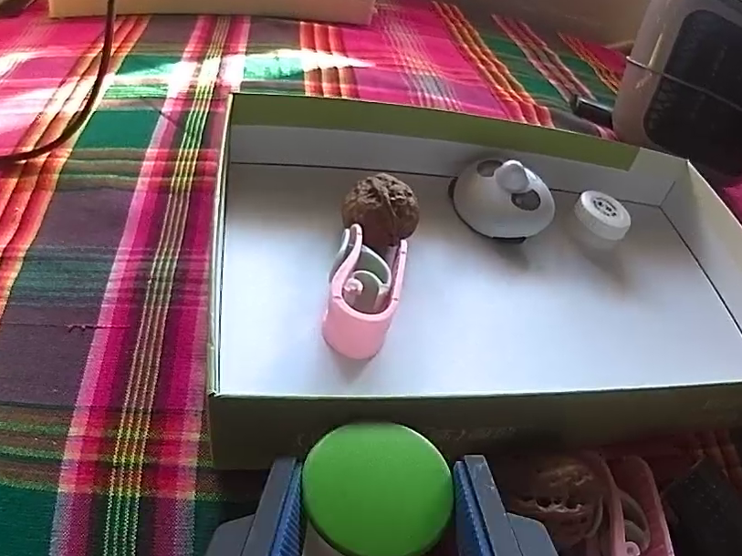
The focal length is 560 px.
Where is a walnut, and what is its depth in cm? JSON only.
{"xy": [379, 201], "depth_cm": 19.7}
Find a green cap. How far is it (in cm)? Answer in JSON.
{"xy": [374, 481], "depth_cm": 11.4}
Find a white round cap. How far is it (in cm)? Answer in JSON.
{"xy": [602, 213], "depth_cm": 23.6}
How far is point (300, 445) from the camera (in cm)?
13.6
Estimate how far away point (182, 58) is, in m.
0.299
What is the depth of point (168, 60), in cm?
29.5
